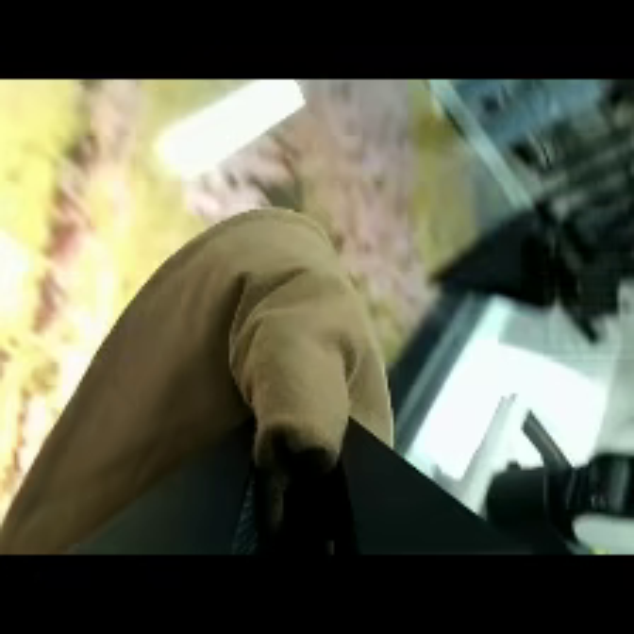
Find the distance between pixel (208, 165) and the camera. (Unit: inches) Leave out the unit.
25.2

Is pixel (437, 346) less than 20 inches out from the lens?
No.

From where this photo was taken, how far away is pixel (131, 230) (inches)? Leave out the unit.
22.0

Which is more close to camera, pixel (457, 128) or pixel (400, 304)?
pixel (400, 304)

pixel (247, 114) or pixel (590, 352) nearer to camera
pixel (247, 114)

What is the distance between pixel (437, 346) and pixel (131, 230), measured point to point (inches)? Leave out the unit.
16.2

